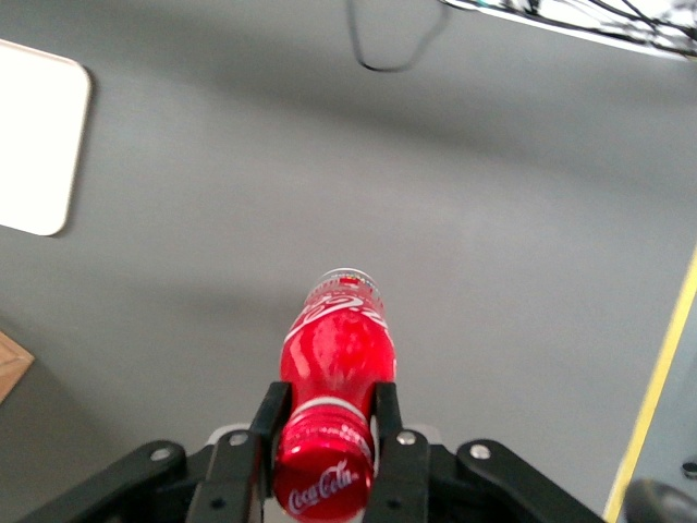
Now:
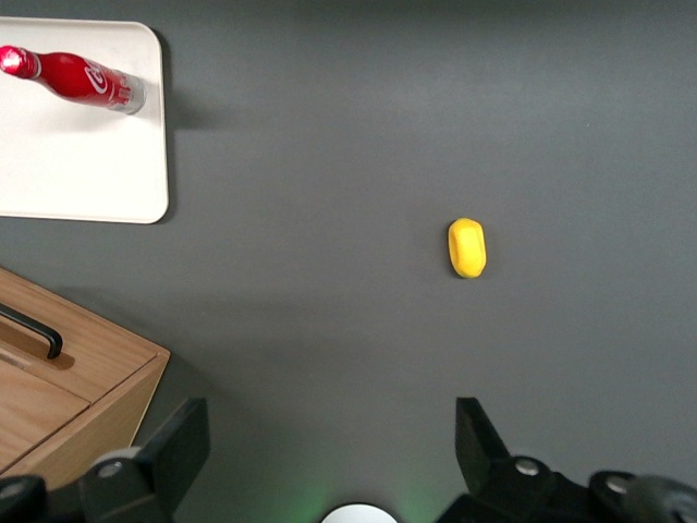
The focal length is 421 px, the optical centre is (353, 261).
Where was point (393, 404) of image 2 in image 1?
hidden
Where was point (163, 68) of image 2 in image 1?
[90, 102]
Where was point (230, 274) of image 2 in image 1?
[109, 297]
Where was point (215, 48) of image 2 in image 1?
[139, 98]
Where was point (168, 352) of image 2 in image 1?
[32, 357]
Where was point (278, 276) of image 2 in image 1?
[153, 309]
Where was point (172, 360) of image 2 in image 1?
[34, 365]
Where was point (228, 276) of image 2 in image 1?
[107, 299]
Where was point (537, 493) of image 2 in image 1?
on the gripper
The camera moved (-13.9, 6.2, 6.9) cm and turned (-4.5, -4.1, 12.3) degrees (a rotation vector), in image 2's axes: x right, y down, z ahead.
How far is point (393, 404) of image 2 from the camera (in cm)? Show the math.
In image 1: hidden, so can't triangulate
Depth ≈ 64.6 cm
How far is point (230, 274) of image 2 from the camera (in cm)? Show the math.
In image 1: (109, 297)
Lens distortion: small
Corrected for the turn = (109, 297) rotated by (4.5, 4.1, -12.3) degrees = (158, 309)
Shift in x = 158 - 230 = -72 px
Pixels from centre = 158 - 353 = -195 px
Depth = (focal length * move right - pixels from centre * move ahead) / shift = (421 * (-13.9) - (-195) * 6.9) / (-72) = (-5851.9 - (-1345.5)) / (-72) = -4506.4 / (-72) = 62.6 cm
